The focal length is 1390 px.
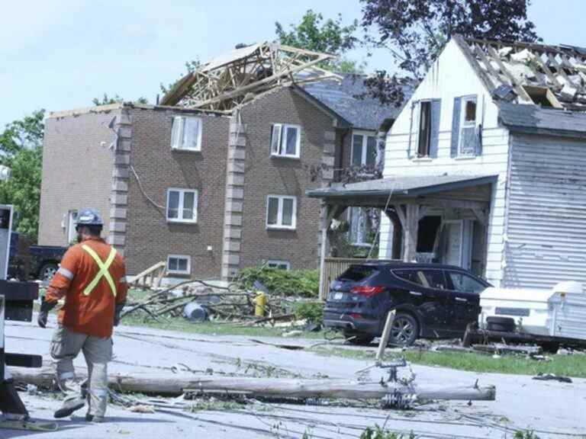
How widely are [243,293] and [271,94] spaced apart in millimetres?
20144

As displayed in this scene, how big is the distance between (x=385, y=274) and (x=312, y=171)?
25.4 metres

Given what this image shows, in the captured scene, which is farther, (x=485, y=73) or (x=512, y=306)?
(x=485, y=73)

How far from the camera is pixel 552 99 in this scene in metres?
35.2

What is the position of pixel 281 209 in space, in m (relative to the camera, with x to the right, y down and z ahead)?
(-0.45, -0.36, 52.59)

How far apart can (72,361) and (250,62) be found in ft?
136

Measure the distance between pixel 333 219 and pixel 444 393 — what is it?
2286cm

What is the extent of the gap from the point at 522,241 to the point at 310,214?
1873 centimetres

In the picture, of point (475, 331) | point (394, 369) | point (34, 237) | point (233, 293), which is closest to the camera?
point (394, 369)

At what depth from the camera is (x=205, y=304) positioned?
31984 millimetres

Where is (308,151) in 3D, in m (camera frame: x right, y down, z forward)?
(0.60, -2.60, 52.84)

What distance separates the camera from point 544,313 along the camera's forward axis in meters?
26.4

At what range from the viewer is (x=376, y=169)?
49438 mm

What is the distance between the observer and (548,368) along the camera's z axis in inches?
902

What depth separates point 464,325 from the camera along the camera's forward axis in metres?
27.2

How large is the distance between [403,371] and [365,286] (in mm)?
6280

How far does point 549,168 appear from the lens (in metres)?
34.9

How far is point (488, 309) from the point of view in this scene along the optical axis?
27.1 meters

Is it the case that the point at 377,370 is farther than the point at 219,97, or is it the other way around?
the point at 219,97

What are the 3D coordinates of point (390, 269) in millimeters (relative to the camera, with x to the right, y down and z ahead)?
(1878, 965, 26766)

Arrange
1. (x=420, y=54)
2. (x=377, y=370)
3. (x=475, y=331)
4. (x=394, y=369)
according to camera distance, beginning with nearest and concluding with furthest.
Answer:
(x=394, y=369) → (x=377, y=370) → (x=475, y=331) → (x=420, y=54)

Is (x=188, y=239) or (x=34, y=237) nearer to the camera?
(x=188, y=239)

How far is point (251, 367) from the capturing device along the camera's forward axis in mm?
18016
